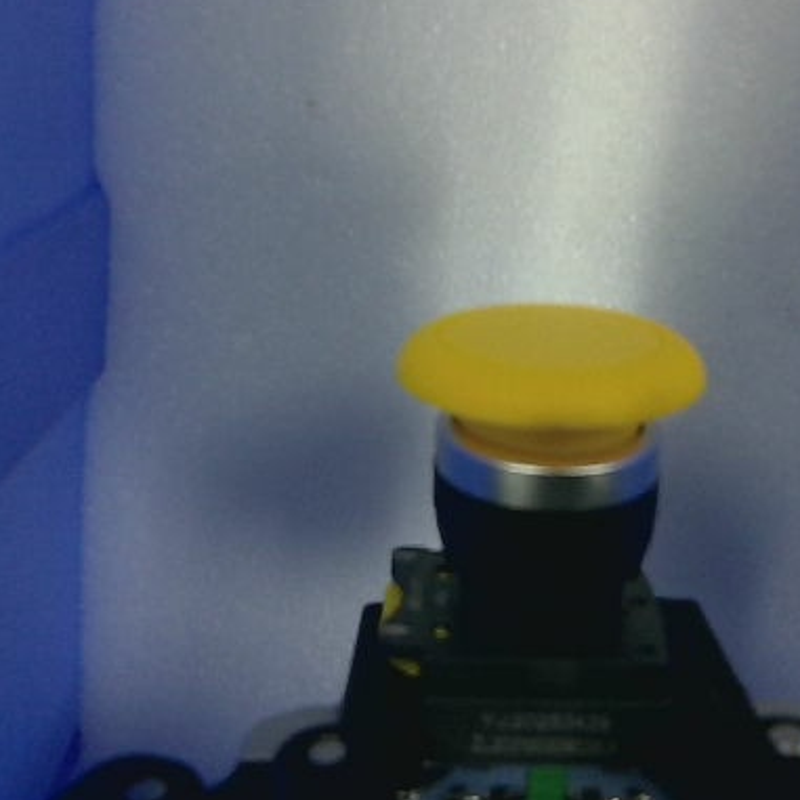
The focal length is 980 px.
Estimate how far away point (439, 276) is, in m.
0.18
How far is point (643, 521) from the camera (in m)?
0.14
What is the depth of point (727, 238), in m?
0.18
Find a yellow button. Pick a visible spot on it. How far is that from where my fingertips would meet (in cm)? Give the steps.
Where the fingertips would meet: at (529, 660), depth ≈ 16.0 cm
Yellow button: at (563, 370), depth ≈ 13.9 cm
Ahead = object depth - fingertip depth = 13.9 - 16.0 = -2.1 cm
Right of the fingertips ≈ 0.3 cm
Down from the fingertips ≈ -4.9 cm
Total distance = √(ahead² + right² + down²) = √((-2.1)² + 0.3² + (-4.9)²) = 5.3 cm
